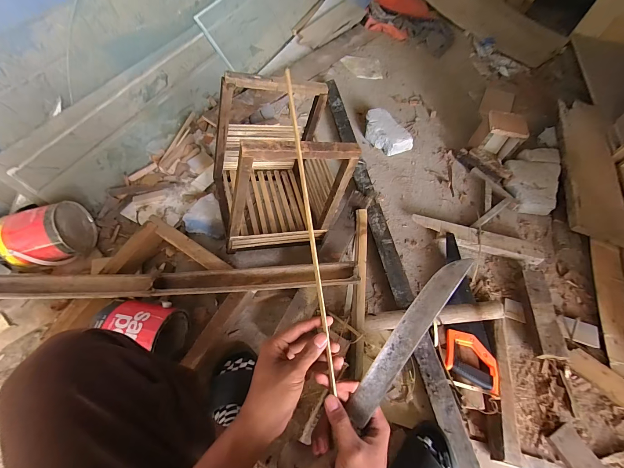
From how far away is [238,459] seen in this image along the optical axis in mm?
294

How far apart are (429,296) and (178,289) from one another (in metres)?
0.596

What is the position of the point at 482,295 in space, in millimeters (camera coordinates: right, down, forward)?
(506, 182, 846)

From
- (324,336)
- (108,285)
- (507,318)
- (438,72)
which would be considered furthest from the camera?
(438,72)

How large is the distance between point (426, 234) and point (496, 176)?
0.372 m

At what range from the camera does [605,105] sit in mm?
1187

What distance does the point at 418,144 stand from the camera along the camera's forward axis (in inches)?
45.41

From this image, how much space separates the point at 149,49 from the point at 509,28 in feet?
5.999

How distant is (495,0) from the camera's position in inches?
64.83

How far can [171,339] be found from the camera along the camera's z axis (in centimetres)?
70.8

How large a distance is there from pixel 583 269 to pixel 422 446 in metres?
0.760

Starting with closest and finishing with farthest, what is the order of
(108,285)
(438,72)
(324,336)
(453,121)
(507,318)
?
(324,336) → (108,285) → (507,318) → (453,121) → (438,72)

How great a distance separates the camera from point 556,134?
1114mm

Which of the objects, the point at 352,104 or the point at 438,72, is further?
the point at 438,72

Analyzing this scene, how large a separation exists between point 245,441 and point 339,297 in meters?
0.556

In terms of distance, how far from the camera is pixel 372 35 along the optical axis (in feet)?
4.969

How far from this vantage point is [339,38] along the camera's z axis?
147.4cm

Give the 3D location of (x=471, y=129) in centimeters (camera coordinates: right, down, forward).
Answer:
(67.2, -43.9, 119.9)

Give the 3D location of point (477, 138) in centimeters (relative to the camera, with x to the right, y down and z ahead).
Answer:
(62.3, -35.8, 107.2)

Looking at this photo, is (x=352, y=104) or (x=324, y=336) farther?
(x=352, y=104)

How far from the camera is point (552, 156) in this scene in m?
1.044

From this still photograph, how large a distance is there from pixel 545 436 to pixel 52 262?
4.412 feet

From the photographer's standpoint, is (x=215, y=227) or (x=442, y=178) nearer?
(x=215, y=227)
